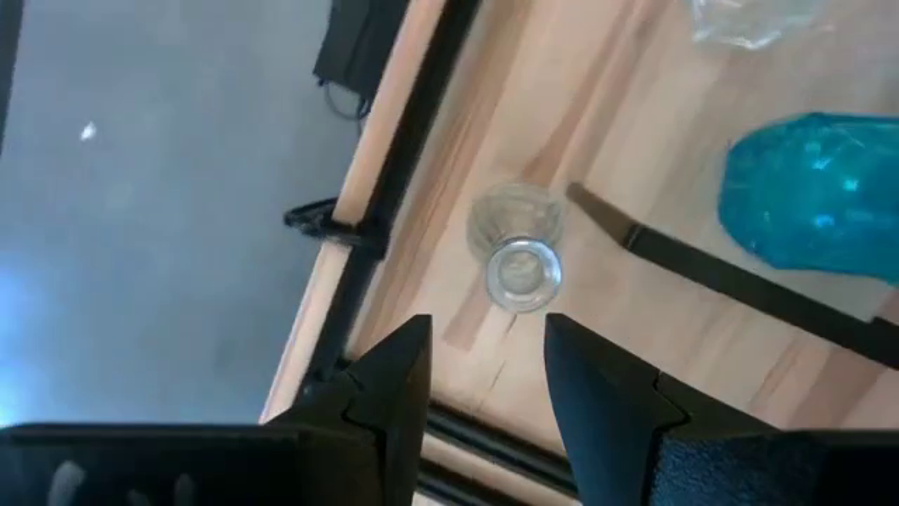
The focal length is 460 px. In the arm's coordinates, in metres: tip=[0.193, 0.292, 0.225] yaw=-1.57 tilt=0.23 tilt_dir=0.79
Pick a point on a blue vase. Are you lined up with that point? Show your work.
Blue vase: pixel (809, 189)
Spot straight below the gripper: (511, 260)
Error right in the picture ~ 0.118 m
Error up in the picture ~ 0.032 m
Picture right, in the arm's axes = (cos(yaw), sin(yaw)) = (cos(-1.57), sin(-1.57)) = (0.001, -1.000)
Picture up, in the arm's axes = (-sin(yaw), cos(yaw)) = (1.000, 0.001)
Move = error right * picture right + error up * picture up = 0.118 * (0.001, -1.000) + 0.032 * (1.000, 0.001) = (0.032, -0.118) m
Goal = tip + move = (0.193, 0.292) + (0.032, -0.118) = (0.225, 0.174) m
Distance to move = sqrt(0.032**2 + (-0.118)**2) = 0.122 m
Lined up (within 0.02 m)? 0.122 >= 0.02, so no
